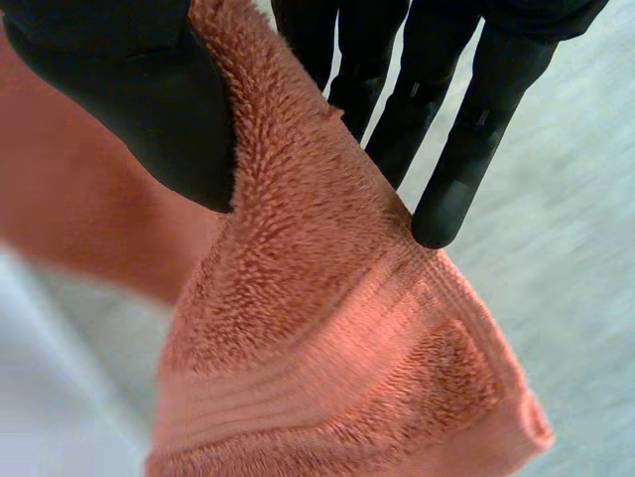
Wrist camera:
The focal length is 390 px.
Depth reading at the surface at (x=562, y=188)? Answer: 49.9 centimetres
Depth reading at the surface at (x=47, y=460)? Answer: 35.8 centimetres
Depth reading at the surface at (x=122, y=303)? Answer: 52.7 centimetres
Depth reading at the surface at (x=128, y=341)? Answer: 52.2 centimetres
Depth reading at the surface at (x=41, y=334)? Answer: 46.9 centimetres
